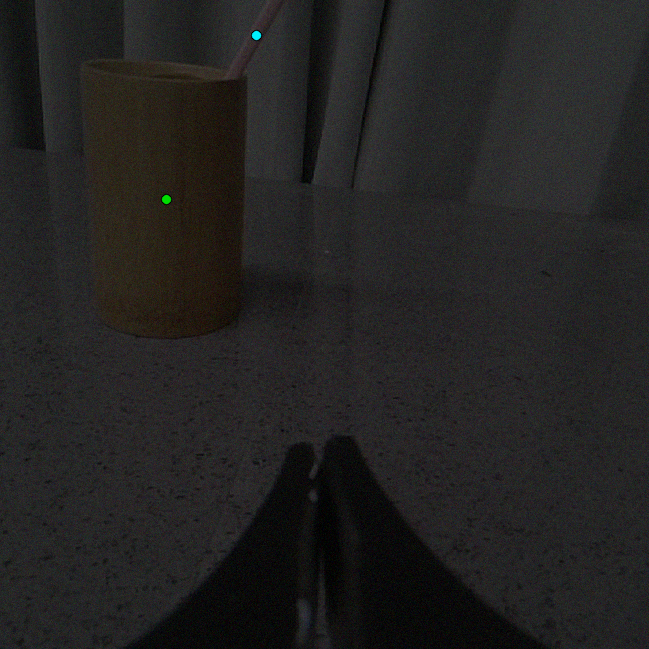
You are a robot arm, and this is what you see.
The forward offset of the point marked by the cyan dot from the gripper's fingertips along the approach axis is 0.24 metres.
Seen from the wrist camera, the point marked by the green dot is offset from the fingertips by 0.07 metres to the left.
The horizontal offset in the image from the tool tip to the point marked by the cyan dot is 0.03 metres to the left.
